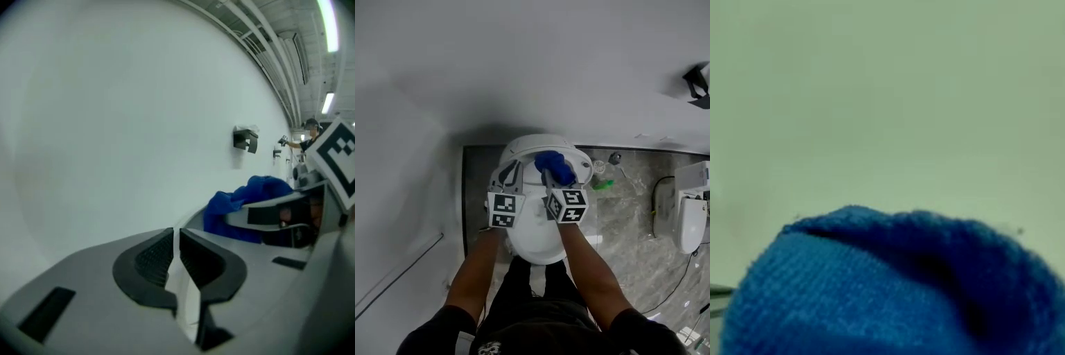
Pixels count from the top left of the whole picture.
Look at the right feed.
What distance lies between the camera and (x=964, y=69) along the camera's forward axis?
33.0cm

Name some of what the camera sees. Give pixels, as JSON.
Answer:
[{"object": "blue cloth", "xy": [879, 349]}]

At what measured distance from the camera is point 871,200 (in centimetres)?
38.5

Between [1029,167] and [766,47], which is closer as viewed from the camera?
[1029,167]

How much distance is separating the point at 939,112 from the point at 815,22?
1.180 ft

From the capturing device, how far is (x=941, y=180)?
35.3 cm

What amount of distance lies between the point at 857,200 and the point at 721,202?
462 mm

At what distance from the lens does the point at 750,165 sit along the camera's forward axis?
0.45 metres

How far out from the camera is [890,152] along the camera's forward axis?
37.0cm

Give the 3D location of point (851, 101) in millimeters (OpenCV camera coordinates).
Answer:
(-68, -154, 381)

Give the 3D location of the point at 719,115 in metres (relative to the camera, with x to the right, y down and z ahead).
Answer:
(-0.511, -0.209, 0.469)

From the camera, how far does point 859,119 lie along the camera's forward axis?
1.245 feet

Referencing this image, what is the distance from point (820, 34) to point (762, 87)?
0.20 m

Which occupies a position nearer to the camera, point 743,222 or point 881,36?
point 881,36

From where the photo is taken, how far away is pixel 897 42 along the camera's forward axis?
0.35m

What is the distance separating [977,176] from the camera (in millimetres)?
338

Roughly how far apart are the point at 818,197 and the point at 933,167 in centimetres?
25.1
